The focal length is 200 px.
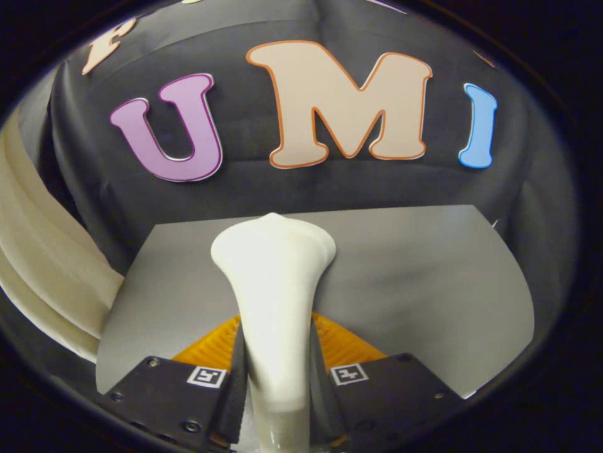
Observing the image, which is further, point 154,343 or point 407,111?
point 407,111

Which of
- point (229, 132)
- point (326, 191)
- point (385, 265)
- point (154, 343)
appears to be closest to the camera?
point (154, 343)

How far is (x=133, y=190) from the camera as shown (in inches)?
15.49

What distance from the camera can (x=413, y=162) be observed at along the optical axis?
0.363 metres

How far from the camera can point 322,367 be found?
69mm

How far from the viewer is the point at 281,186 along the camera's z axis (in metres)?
0.414

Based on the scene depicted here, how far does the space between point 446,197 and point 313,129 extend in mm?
389

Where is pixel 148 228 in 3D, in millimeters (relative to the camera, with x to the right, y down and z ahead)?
(-474, 2, 500)

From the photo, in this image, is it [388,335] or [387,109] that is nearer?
[388,335]

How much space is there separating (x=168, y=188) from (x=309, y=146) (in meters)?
0.341

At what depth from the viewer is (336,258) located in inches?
9.80

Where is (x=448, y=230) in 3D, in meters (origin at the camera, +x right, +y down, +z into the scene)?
(0.266, 0.006, 0.293)

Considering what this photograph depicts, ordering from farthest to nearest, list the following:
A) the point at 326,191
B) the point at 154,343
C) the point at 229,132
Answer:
the point at 326,191, the point at 229,132, the point at 154,343

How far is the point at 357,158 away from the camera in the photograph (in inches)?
14.42

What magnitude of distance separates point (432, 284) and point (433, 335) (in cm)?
7.9

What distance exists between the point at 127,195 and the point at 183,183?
0.213 metres

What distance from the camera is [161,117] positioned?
0.883 feet

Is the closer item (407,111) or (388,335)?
(388,335)

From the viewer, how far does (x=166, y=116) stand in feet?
0.891

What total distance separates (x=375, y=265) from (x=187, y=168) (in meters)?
0.411

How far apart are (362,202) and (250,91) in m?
0.351

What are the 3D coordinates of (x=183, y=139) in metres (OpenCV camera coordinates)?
(-0.232, -0.205, 0.320)

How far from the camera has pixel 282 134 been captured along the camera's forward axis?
0.327 m
